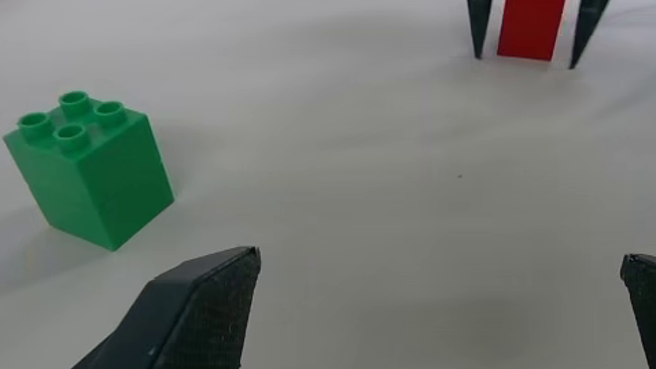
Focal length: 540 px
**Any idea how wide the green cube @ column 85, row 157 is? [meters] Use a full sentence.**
The real-world width of the green cube @ column 85, row 157 is close to 0.049 m.

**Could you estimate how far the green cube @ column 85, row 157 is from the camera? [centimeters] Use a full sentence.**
The depth of the green cube @ column 85, row 157 is 17.4 cm.

